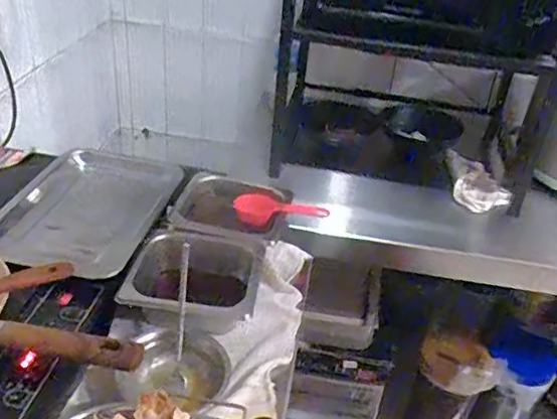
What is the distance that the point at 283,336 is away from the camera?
0.800 meters

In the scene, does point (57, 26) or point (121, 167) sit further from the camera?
point (57, 26)

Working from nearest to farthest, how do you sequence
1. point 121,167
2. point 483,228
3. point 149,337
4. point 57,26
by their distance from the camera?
point 149,337 < point 121,167 < point 483,228 < point 57,26

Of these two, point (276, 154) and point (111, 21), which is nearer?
point (276, 154)

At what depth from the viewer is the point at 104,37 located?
1514mm

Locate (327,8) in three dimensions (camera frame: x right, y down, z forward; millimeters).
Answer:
(81, -334, 966)

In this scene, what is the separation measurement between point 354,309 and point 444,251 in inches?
13.97

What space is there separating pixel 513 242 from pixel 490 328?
33.1cm

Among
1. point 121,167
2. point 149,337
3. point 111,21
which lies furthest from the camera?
point 111,21

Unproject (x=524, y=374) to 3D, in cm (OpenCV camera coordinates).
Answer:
(57.2, 38.3, 135.0)

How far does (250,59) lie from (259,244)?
74.1 cm

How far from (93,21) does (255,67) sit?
16.54 inches

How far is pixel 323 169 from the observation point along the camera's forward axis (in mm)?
1227

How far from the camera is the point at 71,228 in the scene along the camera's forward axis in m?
0.817

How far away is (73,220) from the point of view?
2.807 ft

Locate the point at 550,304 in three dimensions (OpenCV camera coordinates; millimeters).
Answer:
(579, 202, 1235)

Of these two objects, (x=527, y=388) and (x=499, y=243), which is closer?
(x=499, y=243)

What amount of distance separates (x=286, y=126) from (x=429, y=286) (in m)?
0.465

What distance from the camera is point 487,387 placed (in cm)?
126.0

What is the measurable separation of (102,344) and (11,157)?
0.525 meters

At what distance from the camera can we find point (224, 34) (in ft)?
4.767

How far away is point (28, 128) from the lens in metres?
1.176

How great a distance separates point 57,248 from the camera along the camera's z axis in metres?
0.789
